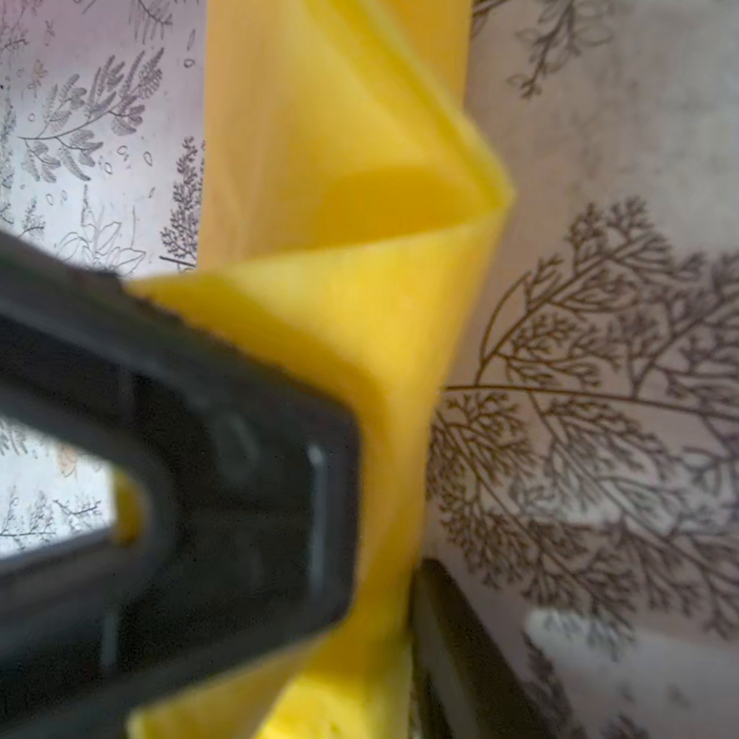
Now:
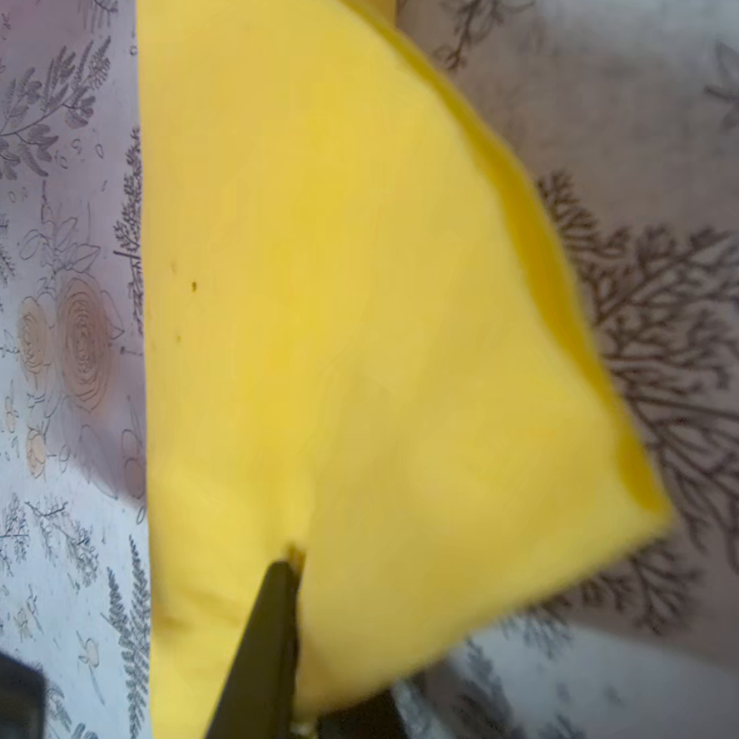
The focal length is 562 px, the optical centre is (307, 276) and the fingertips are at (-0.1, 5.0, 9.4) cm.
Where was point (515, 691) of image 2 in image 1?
[576, 691]
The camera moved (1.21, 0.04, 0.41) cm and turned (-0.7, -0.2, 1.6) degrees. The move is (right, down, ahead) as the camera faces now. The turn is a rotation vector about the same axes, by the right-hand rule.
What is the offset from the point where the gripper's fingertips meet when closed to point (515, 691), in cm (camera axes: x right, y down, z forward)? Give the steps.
In image 1: (576, 691)
Lens distortion: small
Without the rotation = (576, 691) rotated by (0.7, 0.2, -1.6) degrees = (587, 674)
Shift in x = 587 − 515 = 72 px
Pixels from centre = 587 − 307 = 280 px
Depth = (focal length × move right − pixels from centre × move ahead) / shift = (562 × 1.21 − 280 × 0.41) / 72 = (680.02 − 114.8) / 72 = 565.22 / 72 = 7.9 cm
Right of the camera ≈ 2.9 cm
Down from the camera ≈ 5.4 cm
Offset = (right, down, depth) − fingertips = (2.9, 5.4, 7.9) − (-0.1, 5.0, 9.4) = (3.0, 0.4, -1.5) cm
Would the fingertips close on that exact spot? maybe
